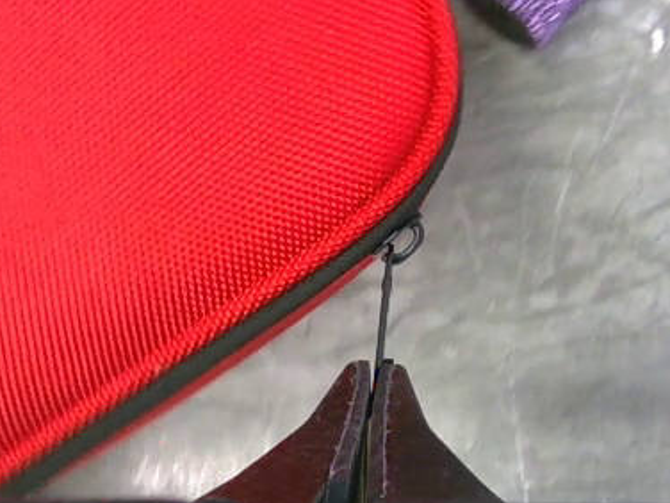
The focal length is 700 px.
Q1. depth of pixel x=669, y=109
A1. around 23.0 cm

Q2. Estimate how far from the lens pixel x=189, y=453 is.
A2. around 24.3 cm

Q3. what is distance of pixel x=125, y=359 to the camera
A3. around 14.8 cm

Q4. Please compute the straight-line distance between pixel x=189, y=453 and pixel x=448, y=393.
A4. around 9.1 cm

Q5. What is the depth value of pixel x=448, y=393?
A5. around 23.4 cm

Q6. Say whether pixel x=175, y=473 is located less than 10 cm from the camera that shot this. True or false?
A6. false

